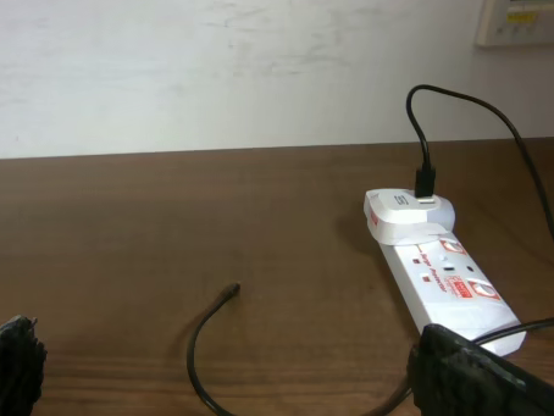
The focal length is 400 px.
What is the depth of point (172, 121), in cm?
60.7
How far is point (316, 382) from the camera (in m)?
0.27
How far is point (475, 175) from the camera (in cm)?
51.5
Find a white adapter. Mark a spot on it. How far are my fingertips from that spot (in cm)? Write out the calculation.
Where the fingertips would meet: pixel (228, 340), depth ≈ 9.5 cm
White adapter: pixel (454, 300), depth ≈ 29.4 cm
Ahead = object depth - fingertip depth = 29.4 - 9.5 = 19.9 cm
Right of the fingertips ≈ 16.8 cm
Down from the fingertips ≈ 4.4 cm
Total distance = sqrt(ahead^2 + right^2 + down^2) = sqrt(19.9^2 + 16.8^2 + 4.4^2) = 26.4 cm
